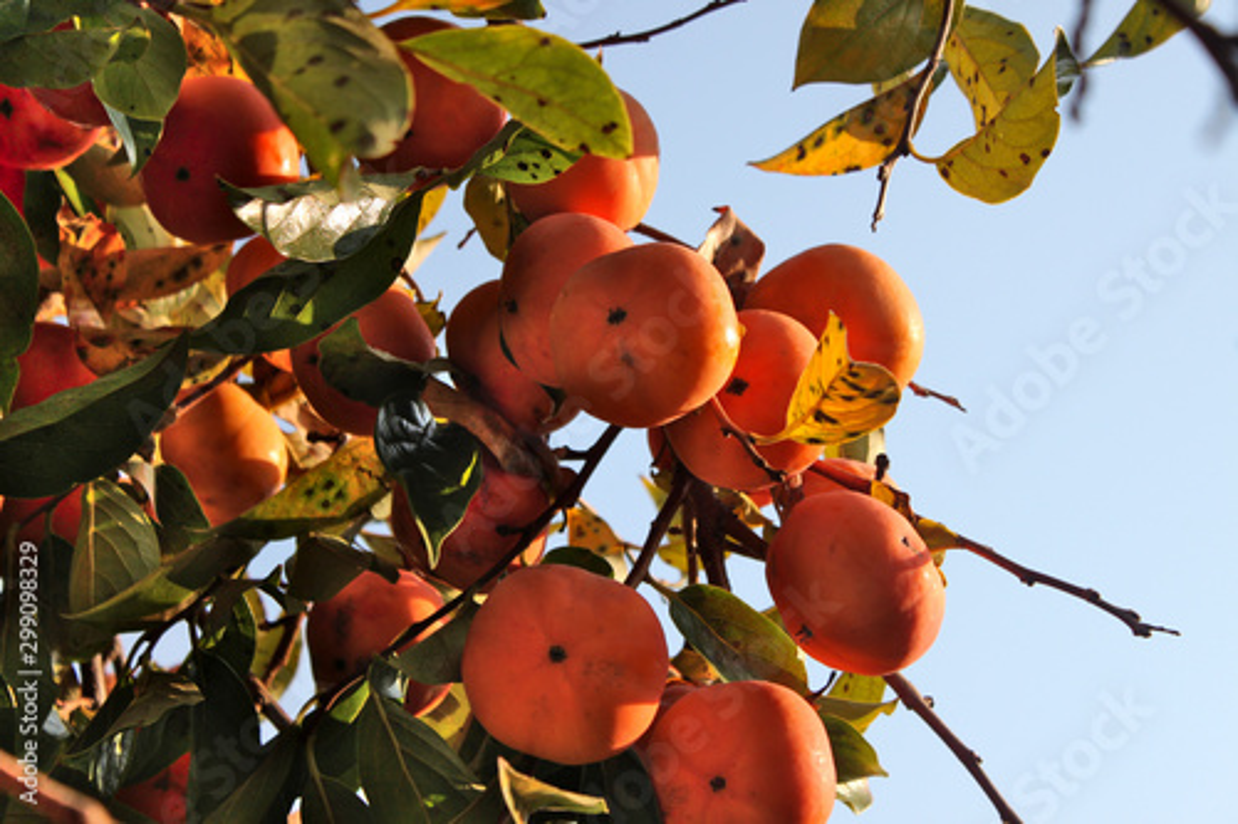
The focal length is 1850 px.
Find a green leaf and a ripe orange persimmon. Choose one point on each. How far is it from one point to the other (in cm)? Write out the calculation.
Green leaf: pixel (315, 290), depth ≈ 65.9 cm
Ripe orange persimmon: pixel (565, 664), depth ≈ 66.0 cm
Offset across the image ≈ 16.0 cm
Depth offset = 66.0 - 65.9 = 0.1 cm
Distance = √(offset across the image² + depth offset²) = √(16.0² + 0.1²) = 16.0 cm
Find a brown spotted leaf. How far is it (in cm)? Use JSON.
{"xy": [850, 137], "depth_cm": 80.3}
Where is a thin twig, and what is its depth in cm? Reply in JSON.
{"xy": [1065, 587], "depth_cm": 73.6}
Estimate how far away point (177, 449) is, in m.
0.843
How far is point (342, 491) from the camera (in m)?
0.737
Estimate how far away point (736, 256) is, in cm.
75.7
